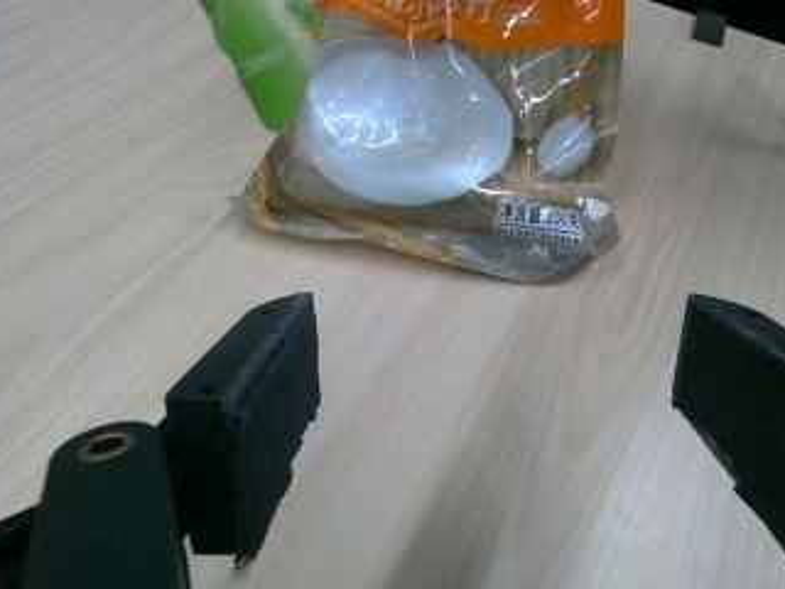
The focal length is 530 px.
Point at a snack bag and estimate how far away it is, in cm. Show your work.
Position in the image: (437, 158)
Opposite edges: (283, 131), (611, 142)
Span in the image = sqrt((611 - 283)**2 + (142 - 131)**2) = 328 px
Real span ~ 13.1 cm
Depth = focal length * real span / span in the image = 530 * 13.1 / 328 = 21.2 cm
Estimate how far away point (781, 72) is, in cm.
34.1
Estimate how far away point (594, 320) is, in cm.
20.2
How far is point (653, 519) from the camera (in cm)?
15.9
